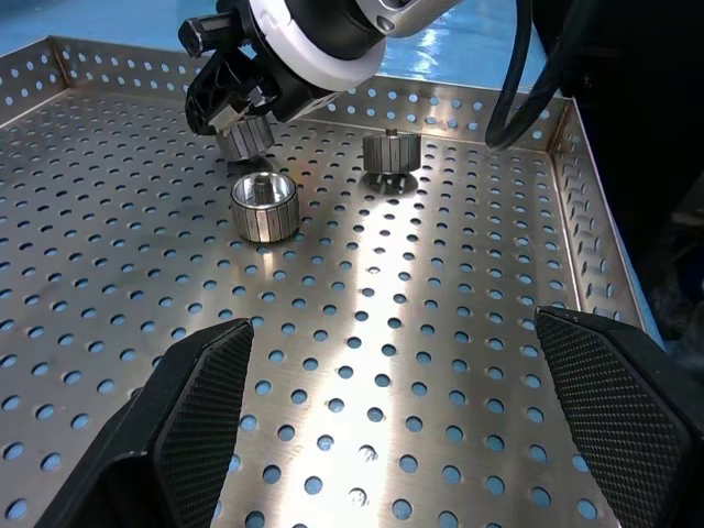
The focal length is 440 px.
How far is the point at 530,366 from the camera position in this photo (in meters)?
0.19

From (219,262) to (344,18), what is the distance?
0.13 meters

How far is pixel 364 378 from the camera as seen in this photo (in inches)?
7.11

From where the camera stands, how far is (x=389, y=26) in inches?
7.04

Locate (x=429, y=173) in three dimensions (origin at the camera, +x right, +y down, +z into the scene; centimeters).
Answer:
(5.2, -6.5, 28.7)

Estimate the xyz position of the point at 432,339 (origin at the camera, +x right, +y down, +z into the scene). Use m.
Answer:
(0.037, 0.031, 0.195)

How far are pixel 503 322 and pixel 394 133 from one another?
13.4 cm

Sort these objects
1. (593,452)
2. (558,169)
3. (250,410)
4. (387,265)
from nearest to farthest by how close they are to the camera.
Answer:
1. (593,452)
2. (250,410)
3. (387,265)
4. (558,169)

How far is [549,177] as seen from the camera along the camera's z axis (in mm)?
289

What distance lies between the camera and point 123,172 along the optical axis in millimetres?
274

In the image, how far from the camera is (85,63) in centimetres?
33.8

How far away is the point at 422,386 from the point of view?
18.0 centimetres

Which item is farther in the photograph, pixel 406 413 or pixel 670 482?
pixel 406 413

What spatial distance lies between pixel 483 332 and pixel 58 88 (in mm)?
376

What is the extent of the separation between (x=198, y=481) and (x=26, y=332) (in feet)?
0.55

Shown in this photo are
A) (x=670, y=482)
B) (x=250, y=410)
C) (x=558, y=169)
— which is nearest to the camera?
(x=670, y=482)

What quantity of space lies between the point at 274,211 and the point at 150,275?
0.07 m

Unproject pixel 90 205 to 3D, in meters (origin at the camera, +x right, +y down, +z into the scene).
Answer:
(-0.151, -0.039, 0.251)

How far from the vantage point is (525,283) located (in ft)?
0.73

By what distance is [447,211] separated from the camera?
10.29 inches

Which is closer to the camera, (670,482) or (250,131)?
(670,482)

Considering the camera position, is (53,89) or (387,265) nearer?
(387,265)

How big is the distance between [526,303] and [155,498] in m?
0.19
